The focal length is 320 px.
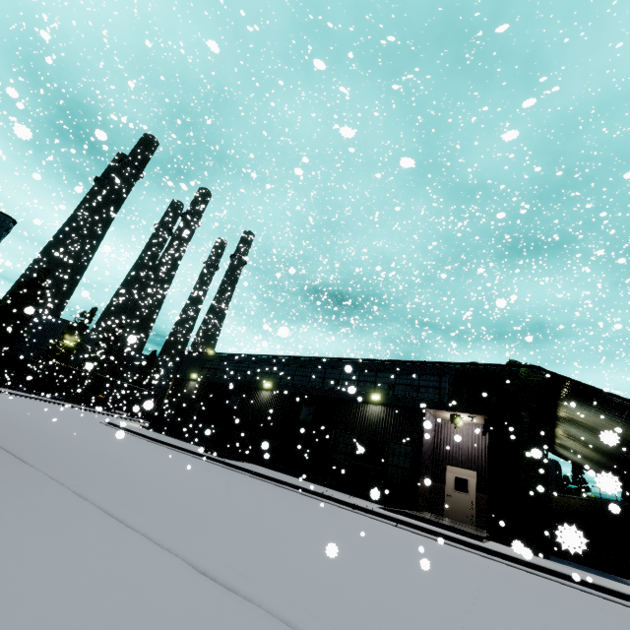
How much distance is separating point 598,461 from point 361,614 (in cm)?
3001

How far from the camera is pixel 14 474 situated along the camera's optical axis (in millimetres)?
4992

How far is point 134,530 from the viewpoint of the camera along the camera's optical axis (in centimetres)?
398

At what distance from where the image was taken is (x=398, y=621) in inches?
159

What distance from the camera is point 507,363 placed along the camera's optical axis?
1623cm

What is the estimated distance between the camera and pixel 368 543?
26.5 feet

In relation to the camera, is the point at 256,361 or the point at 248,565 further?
the point at 256,361

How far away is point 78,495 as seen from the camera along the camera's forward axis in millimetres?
4773

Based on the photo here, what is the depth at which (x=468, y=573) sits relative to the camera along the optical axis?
7.75 m

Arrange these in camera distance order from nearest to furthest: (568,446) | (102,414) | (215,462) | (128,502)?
(128,502) < (215,462) < (568,446) < (102,414)

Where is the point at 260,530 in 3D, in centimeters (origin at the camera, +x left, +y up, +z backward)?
(116, -455, -667)

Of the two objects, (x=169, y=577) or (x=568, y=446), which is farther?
(x=568, y=446)

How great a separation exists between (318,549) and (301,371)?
17100 millimetres

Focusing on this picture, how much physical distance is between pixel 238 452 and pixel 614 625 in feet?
66.8

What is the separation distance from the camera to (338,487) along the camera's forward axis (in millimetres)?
17891

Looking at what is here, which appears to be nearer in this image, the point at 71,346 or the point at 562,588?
the point at 562,588

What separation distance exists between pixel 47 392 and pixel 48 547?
59.1m

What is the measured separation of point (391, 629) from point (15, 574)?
3930 millimetres

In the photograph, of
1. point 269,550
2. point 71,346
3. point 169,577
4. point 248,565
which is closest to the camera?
point 169,577

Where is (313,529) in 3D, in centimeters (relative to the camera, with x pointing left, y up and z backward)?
(4, -552, -812)

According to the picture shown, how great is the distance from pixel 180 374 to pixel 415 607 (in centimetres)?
3041

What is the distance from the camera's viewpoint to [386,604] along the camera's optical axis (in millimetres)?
4492

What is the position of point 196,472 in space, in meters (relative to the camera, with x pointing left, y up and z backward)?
(4.71, -6.27, -12.50)
